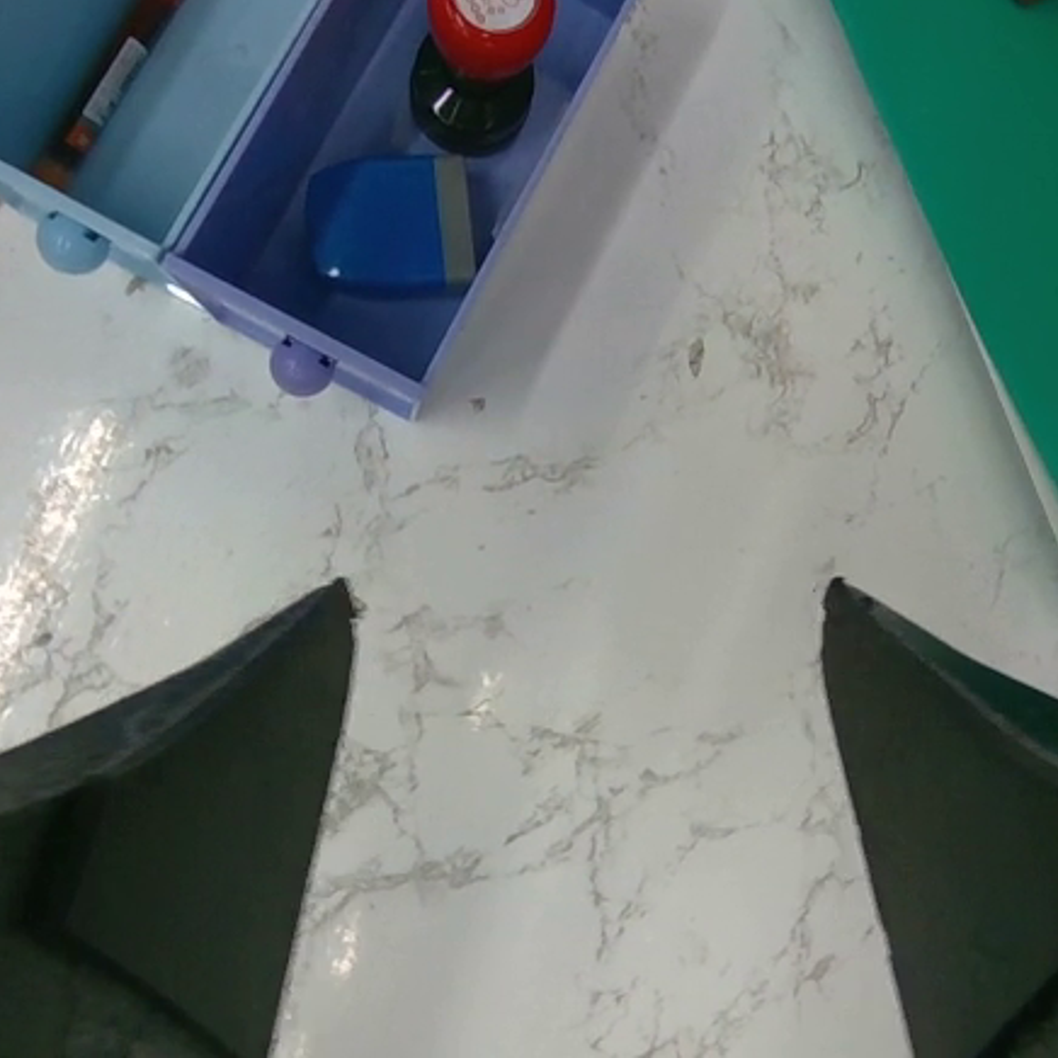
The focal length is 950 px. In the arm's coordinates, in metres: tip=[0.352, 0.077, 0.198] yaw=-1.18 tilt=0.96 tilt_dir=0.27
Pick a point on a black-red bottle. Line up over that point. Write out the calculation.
Black-red bottle: pixel (486, 15)
Going straight down, the gripper lands at: (498, 582)
Gap right in the image ≈ -0.010 m
Gap up in the image ≈ 0.156 m
Image right, in the arm's axes = (cos(yaw), sin(yaw)) = (cos(-1.18), sin(-1.18)) = (0.381, -0.925)
Image up, in the arm's axes = (-sin(yaw), cos(yaw)) = (0.925, 0.381)
Move = gap right · image right + gap up · image up = -0.010 · (0.381, -0.925) + 0.156 · (0.925, 0.381) = (0.140, 0.069) m
Goal = tip + move = (0.352, 0.077) + (0.140, 0.069) = (0.492, 0.146) m
Length of the move = √(0.140² + 0.069²) = 0.156 m
Lined up before the move (within 0.02 m)? 0.156 ≥ 0.02, so no
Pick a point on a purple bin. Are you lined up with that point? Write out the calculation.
Purple bin: pixel (513, 156)
Going straight down, the gripper lands at: (498, 582)
Gap right in the image ≈ 0.004 m
Gap up in the image ≈ 0.150 m
Image right, in the arm's axes = (cos(yaw), sin(yaw)) = (cos(-1.18), sin(-1.18)) = (0.381, -0.925)
Image up, in the arm's axes = (-sin(yaw), cos(yaw)) = (0.925, 0.381)
Move = gap right · image right + gap up · image up = 0.004 · (0.381, -0.925) + 0.150 · (0.925, 0.381) = (0.140, 0.053) m
Goal = tip + move = (0.352, 0.077) + (0.140, 0.053) = (0.492, 0.130) m
Length of the move = √(0.140² + 0.053²) = 0.150 m
Lined up (within 0.02 m)? 0.150 ≥ 0.02, so no
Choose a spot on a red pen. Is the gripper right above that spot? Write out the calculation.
Red pen: pixel (129, 52)
Going straight down, the gripper lands at: (498, 582)
Gap right in the image ≈ -0.122 m
Gap up in the image ≈ 0.171 m
Image right, in the arm's axes = (cos(yaw), sin(yaw)) = (cos(-1.18), sin(-1.18)) = (0.381, -0.925)
Image up, in the arm's axes = (-sin(yaw), cos(yaw)) = (0.925, 0.381)
Move = gap right · image right + gap up · image up = -0.122 · (0.381, -0.925) + 0.171 · (0.925, 0.381) = (0.112, 0.178) m
Goal = tip + move = (0.352, 0.077) + (0.112, 0.178) = (0.464, 0.255) m
Length of the move = √(0.112² + 0.178²) = 0.210 m
Lined up (within 0.02 m)? 0.210 ≥ 0.02, so no
